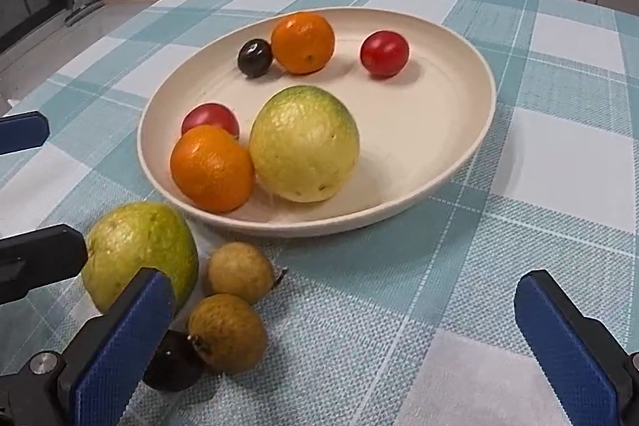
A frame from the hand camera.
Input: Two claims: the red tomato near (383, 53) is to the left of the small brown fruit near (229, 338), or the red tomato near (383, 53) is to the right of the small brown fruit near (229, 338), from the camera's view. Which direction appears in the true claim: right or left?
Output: Right.
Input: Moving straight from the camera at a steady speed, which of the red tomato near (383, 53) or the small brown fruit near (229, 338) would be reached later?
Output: The red tomato.
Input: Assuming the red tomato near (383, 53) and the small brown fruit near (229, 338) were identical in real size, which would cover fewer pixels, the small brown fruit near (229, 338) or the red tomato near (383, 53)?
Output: The red tomato.
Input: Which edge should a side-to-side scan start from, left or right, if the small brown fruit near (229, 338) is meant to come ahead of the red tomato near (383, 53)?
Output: Left.
